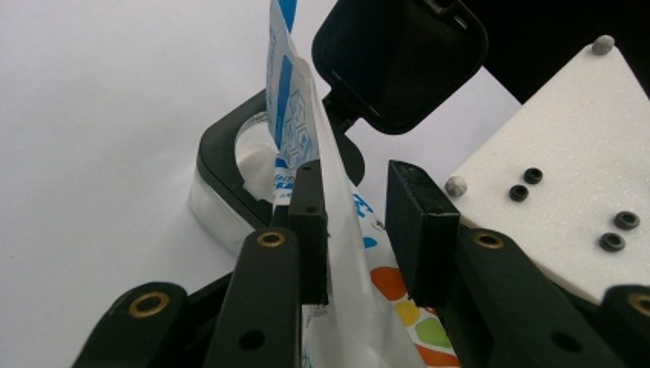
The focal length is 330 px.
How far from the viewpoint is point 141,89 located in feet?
0.780

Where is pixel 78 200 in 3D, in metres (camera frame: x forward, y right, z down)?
(0.195, -0.146, 0.009)

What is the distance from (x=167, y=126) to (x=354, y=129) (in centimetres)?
15.8

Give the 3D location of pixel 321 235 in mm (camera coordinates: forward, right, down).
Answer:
(77, -1, 12)

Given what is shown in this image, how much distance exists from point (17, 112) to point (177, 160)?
0.304ft

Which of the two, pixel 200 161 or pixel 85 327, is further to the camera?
pixel 85 327

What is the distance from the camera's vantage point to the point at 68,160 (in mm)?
201

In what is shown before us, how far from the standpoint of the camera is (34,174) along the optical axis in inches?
7.52

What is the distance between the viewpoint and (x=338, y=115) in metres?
0.196

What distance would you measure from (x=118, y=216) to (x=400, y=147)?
0.790 feet

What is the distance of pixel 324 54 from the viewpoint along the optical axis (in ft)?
0.599

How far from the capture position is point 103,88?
0.745 ft

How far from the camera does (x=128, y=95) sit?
9.13 inches

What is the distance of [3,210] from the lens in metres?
0.179

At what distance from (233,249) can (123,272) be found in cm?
6.3

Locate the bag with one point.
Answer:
[296,115]

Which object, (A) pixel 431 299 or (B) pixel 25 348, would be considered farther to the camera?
(B) pixel 25 348

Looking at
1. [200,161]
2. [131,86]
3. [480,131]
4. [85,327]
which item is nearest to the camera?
[200,161]
